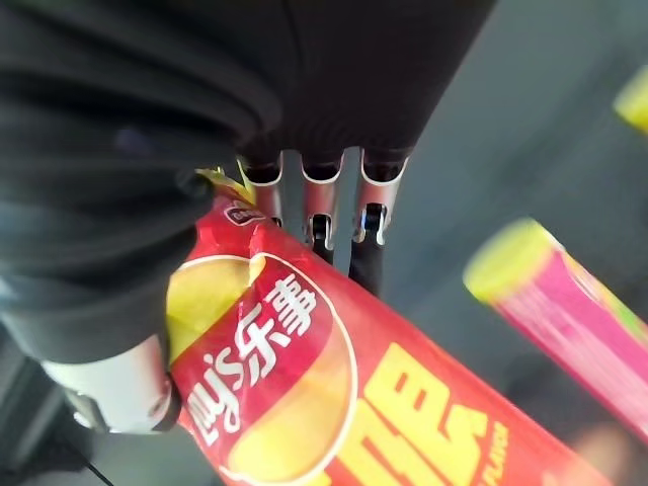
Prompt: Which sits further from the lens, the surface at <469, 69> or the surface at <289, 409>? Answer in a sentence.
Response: My answer is the surface at <469, 69>.

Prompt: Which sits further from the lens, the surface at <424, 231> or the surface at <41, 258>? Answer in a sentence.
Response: My answer is the surface at <424, 231>.

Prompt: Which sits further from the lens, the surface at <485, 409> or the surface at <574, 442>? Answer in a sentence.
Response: My answer is the surface at <574, 442>.

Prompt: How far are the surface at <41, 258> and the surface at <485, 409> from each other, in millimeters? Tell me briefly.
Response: Somewhere around 107 mm.

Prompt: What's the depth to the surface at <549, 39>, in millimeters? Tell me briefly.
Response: 344 mm.

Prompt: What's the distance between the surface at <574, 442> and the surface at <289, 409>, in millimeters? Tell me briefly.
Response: Just about 392 mm.

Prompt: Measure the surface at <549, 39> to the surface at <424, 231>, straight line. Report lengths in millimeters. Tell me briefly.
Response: Roughly 242 mm in a straight line.

